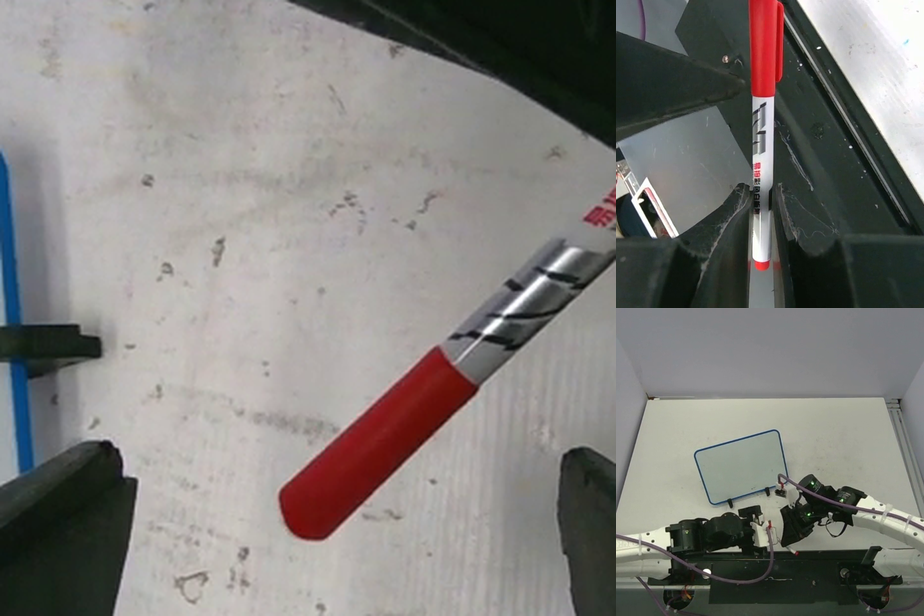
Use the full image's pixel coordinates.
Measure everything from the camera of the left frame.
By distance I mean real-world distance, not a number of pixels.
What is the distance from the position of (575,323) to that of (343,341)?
7.9 cm

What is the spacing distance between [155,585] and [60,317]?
0.11 m

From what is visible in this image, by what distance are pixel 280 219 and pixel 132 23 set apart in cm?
11.1

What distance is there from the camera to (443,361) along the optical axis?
144mm

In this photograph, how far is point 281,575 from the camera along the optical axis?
294mm

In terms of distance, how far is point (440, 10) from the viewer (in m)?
0.10

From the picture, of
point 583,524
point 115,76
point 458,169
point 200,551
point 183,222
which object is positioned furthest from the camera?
point 115,76

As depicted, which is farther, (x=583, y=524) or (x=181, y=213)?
(x=181, y=213)

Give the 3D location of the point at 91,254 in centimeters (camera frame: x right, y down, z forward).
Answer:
(-8.5, -2.1, 35.0)

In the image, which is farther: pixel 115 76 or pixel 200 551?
pixel 115 76

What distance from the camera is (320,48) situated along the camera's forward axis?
31.6cm

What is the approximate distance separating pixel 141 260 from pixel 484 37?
24.9 cm

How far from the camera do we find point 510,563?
0.855 feet

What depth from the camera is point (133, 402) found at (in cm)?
33.1

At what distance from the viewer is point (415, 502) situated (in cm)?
27.7

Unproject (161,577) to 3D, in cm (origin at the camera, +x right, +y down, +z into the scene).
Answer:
(-5.4, 10.0, 31.5)

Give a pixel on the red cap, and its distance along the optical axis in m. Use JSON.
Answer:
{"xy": [379, 440], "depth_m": 0.147}

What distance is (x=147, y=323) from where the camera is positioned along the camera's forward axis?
1.095ft
